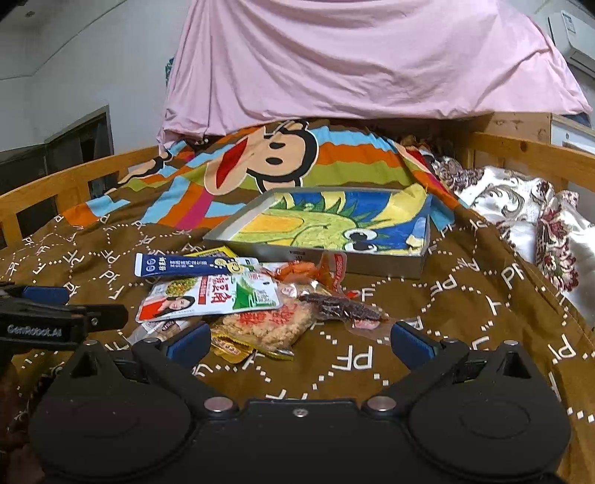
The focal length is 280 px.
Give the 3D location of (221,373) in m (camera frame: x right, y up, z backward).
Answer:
(-0.068, -0.100, -0.215)

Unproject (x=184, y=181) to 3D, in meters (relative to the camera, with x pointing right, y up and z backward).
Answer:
(-0.284, 0.181, -0.617)

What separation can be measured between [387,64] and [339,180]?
16.23 inches

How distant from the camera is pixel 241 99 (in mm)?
897

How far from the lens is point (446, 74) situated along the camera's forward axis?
58.4 centimetres

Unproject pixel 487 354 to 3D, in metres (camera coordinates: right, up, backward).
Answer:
(0.063, -0.033, -0.075)

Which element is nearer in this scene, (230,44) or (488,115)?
(488,115)

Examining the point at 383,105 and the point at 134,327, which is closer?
the point at 134,327

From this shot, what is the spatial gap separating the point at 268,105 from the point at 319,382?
901 millimetres

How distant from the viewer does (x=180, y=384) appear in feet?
0.202

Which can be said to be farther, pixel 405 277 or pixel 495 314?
pixel 405 277

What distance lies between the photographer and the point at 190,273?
32.9cm

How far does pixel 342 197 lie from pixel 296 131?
337 mm

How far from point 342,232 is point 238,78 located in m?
0.835

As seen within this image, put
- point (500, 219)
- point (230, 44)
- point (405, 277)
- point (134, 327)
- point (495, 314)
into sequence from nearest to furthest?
point (495, 314)
point (134, 327)
point (405, 277)
point (500, 219)
point (230, 44)

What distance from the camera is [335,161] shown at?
66.1 cm

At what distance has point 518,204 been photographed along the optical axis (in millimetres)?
366

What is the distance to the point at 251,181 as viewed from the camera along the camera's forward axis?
669 millimetres

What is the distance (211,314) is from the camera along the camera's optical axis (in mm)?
257

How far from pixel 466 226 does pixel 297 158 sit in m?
0.489

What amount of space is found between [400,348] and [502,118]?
0.737 m

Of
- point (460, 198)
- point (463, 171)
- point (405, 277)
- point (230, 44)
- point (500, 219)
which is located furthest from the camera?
point (230, 44)

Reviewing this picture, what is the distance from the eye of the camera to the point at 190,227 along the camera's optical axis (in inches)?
19.88
